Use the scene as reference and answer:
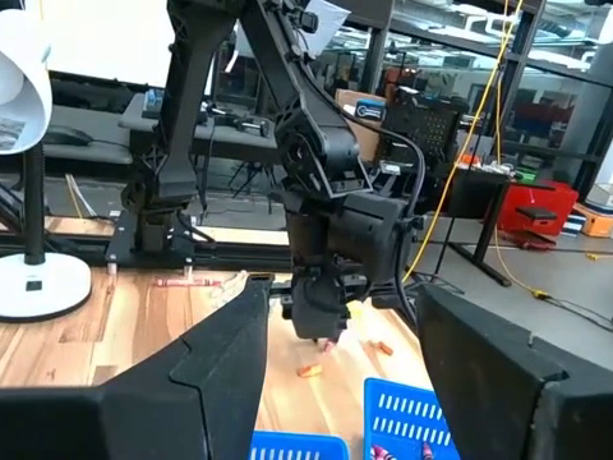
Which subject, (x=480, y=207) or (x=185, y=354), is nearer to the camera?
(x=185, y=354)

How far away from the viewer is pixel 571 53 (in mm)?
4092

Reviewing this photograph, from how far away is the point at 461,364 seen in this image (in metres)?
0.081

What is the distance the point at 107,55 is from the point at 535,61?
380.3 centimetres

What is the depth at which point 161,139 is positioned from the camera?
563 millimetres

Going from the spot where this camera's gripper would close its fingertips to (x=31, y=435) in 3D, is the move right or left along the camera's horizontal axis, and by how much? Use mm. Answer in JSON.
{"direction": "left", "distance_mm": 35}

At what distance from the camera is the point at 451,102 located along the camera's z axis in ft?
7.381

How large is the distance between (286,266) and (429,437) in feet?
1.206

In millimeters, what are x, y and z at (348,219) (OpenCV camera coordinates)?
(38, -10, 382)

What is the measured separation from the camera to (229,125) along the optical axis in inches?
43.12

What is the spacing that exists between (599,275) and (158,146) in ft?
13.167

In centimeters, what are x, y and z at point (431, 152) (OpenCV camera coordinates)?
(70.7, -43.9, 234.6)

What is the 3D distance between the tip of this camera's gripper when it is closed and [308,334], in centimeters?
34.3

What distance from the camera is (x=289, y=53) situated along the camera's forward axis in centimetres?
41.8

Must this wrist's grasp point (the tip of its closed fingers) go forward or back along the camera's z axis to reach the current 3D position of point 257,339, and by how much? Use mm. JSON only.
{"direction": "back", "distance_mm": 22}

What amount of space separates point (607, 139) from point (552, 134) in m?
0.630

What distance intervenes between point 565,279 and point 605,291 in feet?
0.951

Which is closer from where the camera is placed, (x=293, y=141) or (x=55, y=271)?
(x=293, y=141)

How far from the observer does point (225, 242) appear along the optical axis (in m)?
0.729

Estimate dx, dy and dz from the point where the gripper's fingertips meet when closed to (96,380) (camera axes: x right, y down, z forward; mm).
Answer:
(-218, 129, 297)

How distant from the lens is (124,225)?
69.3 centimetres

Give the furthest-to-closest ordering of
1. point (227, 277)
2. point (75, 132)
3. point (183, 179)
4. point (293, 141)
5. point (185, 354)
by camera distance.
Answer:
point (75, 132) > point (227, 277) > point (183, 179) > point (293, 141) > point (185, 354)

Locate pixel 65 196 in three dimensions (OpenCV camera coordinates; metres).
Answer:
(-1.478, -0.208, 2.533)

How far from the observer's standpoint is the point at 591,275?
345.5 centimetres

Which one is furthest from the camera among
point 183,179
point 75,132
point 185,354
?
point 75,132

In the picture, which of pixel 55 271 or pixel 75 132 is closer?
pixel 55 271

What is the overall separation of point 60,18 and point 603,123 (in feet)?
16.837
